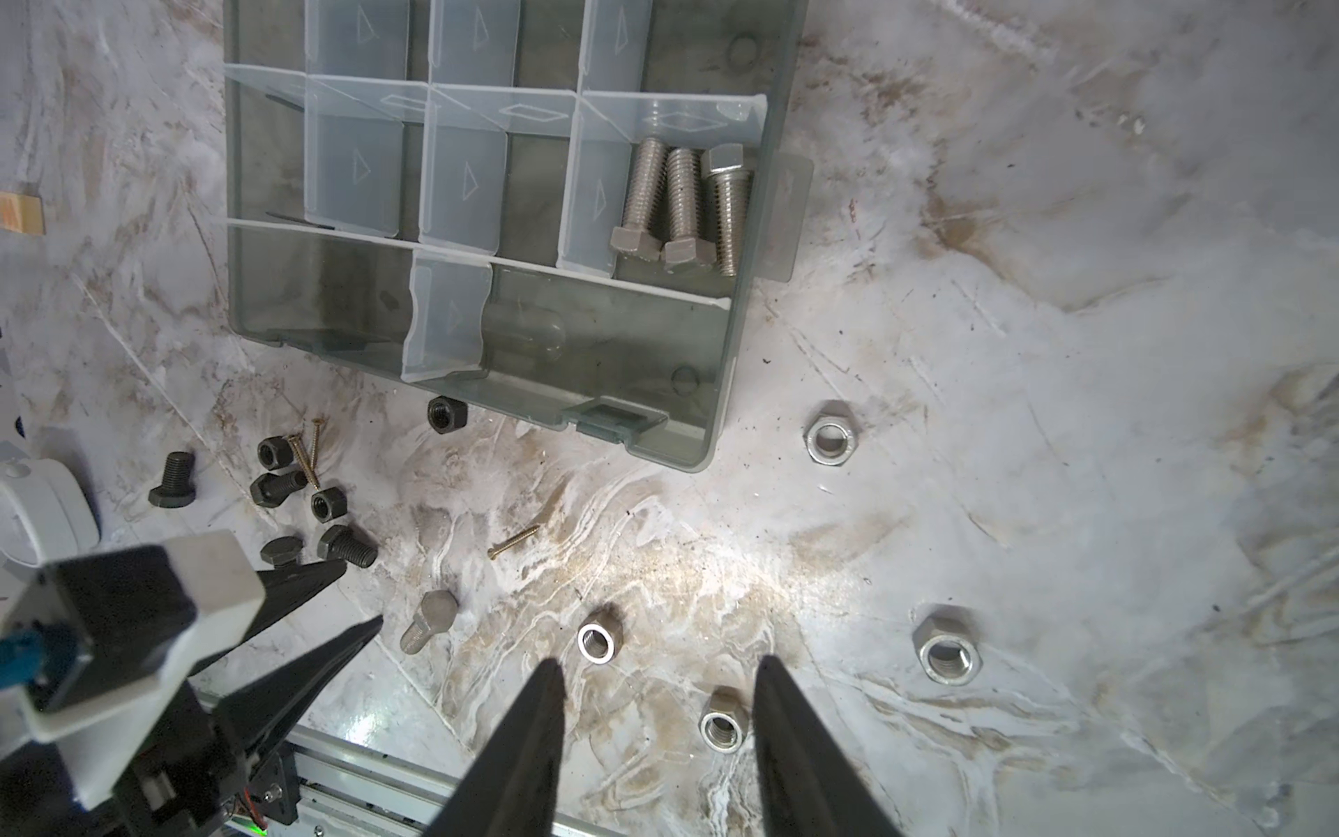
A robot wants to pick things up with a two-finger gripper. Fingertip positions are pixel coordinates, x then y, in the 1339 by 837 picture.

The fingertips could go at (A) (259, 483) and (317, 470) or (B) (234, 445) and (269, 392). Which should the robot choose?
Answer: A

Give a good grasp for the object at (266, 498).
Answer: [[268, 423], [294, 516]]

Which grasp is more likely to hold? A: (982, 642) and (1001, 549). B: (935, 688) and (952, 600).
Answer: B

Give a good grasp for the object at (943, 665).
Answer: [[892, 654], [998, 634]]

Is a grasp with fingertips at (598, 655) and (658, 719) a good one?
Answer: No

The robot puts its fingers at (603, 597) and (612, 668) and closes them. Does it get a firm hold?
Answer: Yes

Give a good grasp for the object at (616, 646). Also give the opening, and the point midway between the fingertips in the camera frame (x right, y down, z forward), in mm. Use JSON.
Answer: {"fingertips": [[573, 603], [635, 664]], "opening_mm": 49, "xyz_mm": [-33, 120, 277]}

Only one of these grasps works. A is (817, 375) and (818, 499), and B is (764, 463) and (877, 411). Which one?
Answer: A

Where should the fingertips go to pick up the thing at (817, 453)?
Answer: [[780, 439], [884, 435]]

